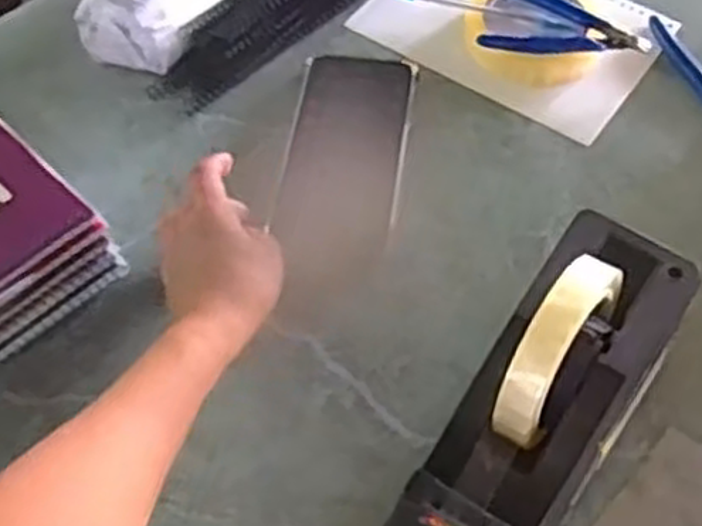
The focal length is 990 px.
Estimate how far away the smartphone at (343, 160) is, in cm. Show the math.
Edges: (357, 56), (324, 264)
Physical size across the view ≈ 14.1 cm
Size in the image = √((357 - 324)² + (264 - 56)²) = 211 px
Distance = focal length · physical size / size in the image = 990 · 14.1 / 211 = 66.2 cm
